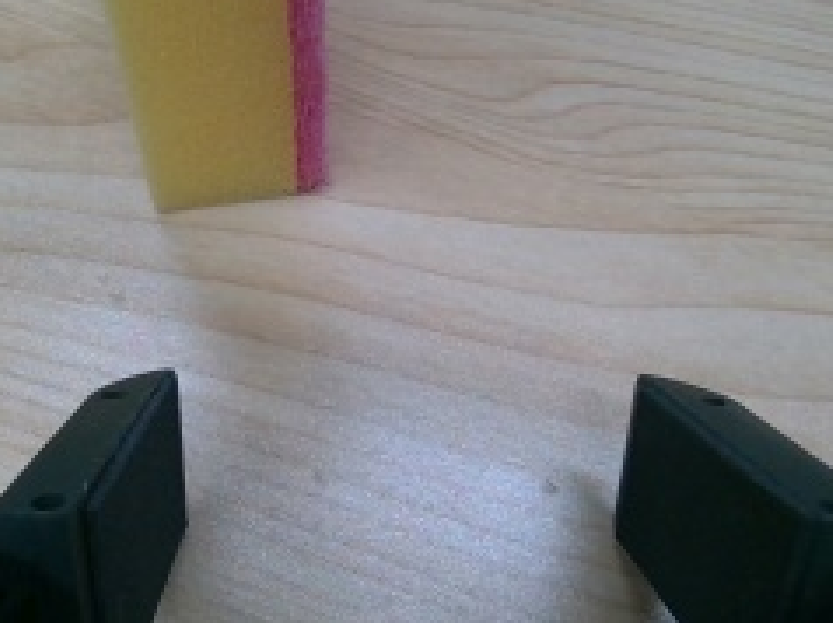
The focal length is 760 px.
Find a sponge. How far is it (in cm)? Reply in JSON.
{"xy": [218, 89], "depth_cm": 11.4}
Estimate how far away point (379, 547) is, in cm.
10.7
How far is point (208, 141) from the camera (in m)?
0.123
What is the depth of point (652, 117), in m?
0.148
